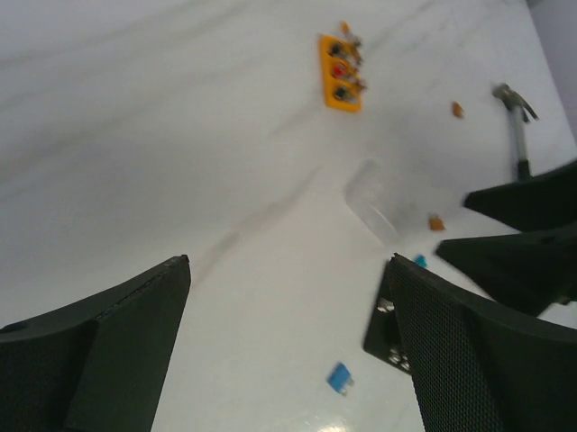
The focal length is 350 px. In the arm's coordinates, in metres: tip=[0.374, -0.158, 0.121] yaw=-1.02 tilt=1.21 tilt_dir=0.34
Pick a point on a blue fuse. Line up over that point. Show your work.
Blue fuse: pixel (339, 380)
Going straight down, the gripper lands at: (199, 281)
Gap right in the image: about 0.117 m
Gap up in the image: about -0.072 m
Image right, in the arm's axes = (cos(yaw), sin(yaw)) = (cos(-1.02), sin(-1.02)) = (0.523, -0.852)
Image up, in the arm's axes = (-sin(yaw), cos(yaw)) = (0.852, 0.523)
Move = gap right * image right + gap up * image up = 0.117 * (0.523, -0.852) + (-0.072) * (0.852, 0.523) = (0.000, -0.137) m
Goal = tip + move = (0.374, -0.158) + (0.000, -0.137) = (0.374, -0.295) m
Length of the move = sqrt(0.000^2 + (-0.137)^2) = 0.137 m
Already lined up (within 0.02 m)? 0.137 >= 0.02, so no
